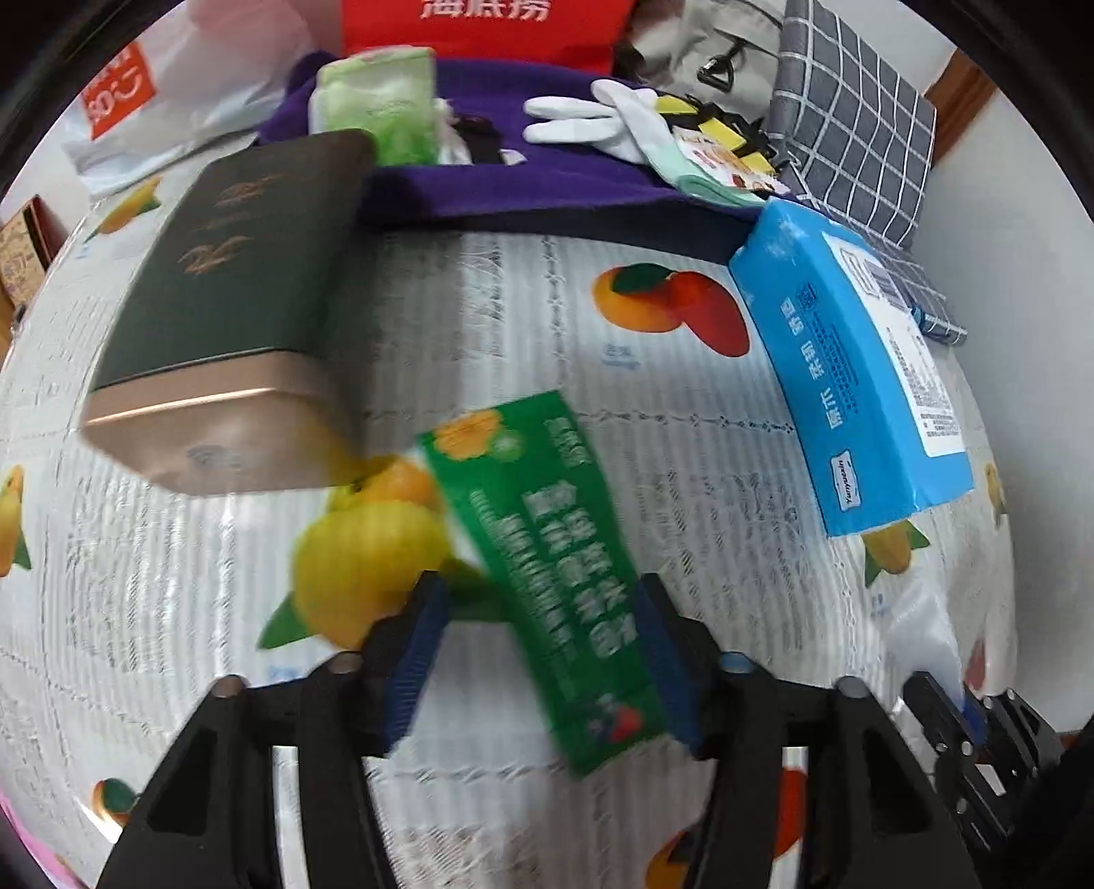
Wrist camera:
Input: A person stands across from the camera looking straight at it. To that person, is the green packet at (518, 473) on the right or left side of the blue tissue pack?
Output: right
Input: Scanning the photo from right to left, which object comes up first: the green packet at (518, 473) or the blue tissue pack?
Output: the blue tissue pack
